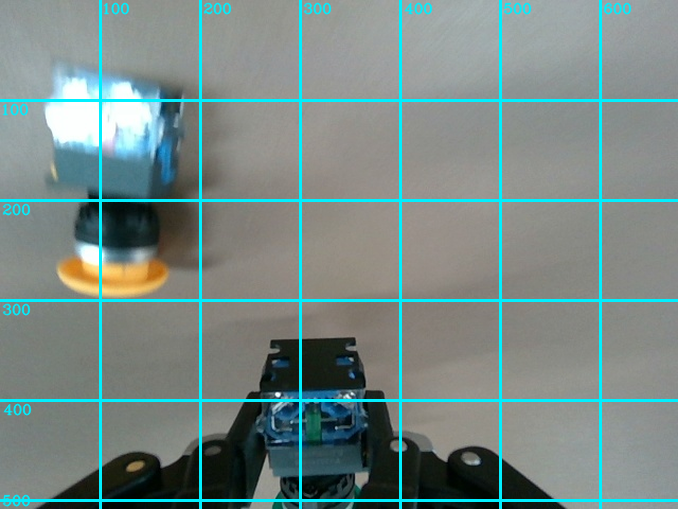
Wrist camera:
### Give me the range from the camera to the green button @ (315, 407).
5.2 inches

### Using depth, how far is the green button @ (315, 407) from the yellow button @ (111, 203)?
4.1 inches

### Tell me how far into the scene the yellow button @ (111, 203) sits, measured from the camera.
5.9 inches

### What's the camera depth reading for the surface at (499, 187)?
7.1 inches

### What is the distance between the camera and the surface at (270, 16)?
5.9 inches

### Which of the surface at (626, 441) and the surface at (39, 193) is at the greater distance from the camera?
the surface at (626, 441)

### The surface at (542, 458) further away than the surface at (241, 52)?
yes

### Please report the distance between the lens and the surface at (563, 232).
7.4 inches

